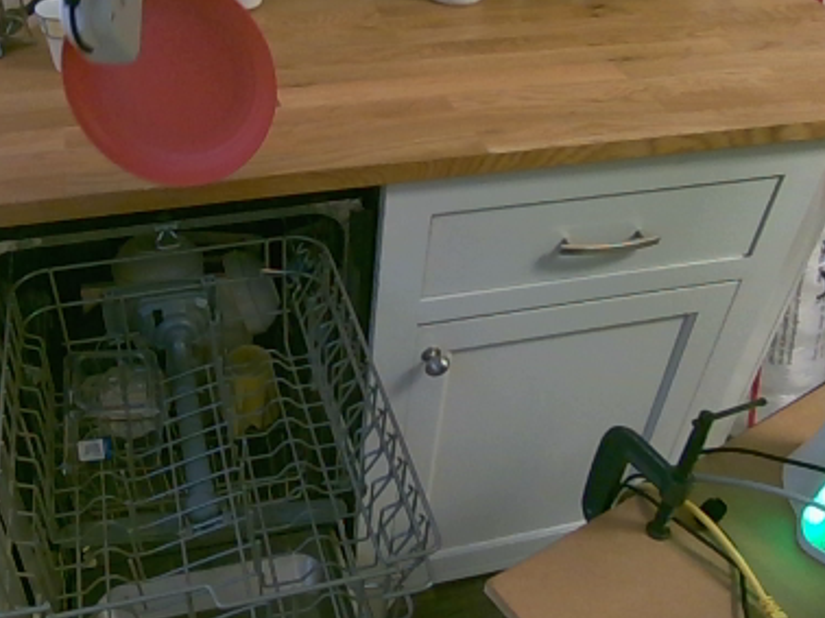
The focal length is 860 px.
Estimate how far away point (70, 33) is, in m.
0.552
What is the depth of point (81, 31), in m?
0.561
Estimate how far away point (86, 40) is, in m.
0.571
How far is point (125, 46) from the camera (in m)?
0.605
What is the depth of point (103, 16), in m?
0.561
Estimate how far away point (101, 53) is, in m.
0.605
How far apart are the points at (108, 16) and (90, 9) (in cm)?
1.3
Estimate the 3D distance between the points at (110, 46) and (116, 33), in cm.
1.1
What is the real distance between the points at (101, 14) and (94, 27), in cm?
1.1
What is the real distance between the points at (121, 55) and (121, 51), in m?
0.006
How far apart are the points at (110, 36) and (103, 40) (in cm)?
0.7
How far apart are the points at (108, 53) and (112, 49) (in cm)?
1.1
